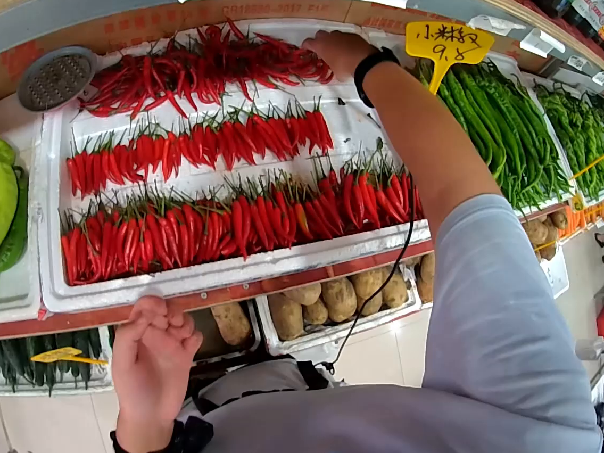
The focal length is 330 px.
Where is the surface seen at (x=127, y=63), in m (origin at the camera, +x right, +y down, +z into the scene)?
(-0.275, -0.276, 0.436)

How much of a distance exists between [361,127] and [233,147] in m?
0.23

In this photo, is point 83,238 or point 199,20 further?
point 199,20

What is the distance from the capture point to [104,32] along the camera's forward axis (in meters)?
0.41

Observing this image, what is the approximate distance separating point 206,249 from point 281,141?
0.657 feet

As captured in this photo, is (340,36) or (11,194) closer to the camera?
(11,194)

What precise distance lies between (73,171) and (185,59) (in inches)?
9.90

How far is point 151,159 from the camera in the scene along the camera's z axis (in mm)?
433

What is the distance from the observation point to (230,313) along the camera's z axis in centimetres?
73.2

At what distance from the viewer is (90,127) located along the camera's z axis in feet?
1.42

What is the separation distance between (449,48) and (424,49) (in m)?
0.03

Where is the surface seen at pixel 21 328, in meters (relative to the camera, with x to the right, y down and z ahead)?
(-0.394, 0.147, 0.322)

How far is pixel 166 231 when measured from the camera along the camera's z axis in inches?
14.69

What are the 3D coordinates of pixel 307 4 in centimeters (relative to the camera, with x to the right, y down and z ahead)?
(2.9, -40.9, 50.5)

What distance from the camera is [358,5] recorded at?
0.53 m

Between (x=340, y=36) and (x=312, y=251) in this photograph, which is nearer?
(x=312, y=251)

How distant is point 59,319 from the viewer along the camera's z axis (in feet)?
1.16

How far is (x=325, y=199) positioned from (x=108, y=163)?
0.32m

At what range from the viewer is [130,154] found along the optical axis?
42.5cm

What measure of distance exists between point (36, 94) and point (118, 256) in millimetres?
311

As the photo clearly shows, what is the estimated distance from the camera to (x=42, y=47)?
37.4 centimetres
